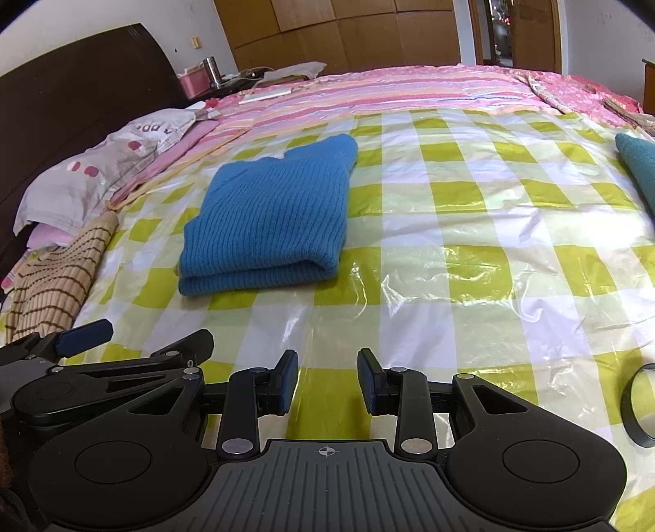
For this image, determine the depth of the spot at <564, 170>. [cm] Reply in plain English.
From the lens, the spot at <564, 170> is about 29.4 centimetres away.
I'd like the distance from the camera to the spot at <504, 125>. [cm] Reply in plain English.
The spot at <504, 125> appears at a camera distance of 42.1 centimetres.
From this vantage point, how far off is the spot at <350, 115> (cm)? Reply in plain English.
The spot at <350, 115> has a depth from the camera of 57.1 centimetres.
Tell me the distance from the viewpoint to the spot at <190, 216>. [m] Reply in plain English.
In this image, the depth of the spot at <190, 216> is roughly 0.389 metres.
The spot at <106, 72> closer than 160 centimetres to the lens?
Yes
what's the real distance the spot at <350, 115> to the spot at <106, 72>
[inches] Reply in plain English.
The spot at <106, 72> lies at a distance from the spot at <350, 115> of about 42.3 inches.
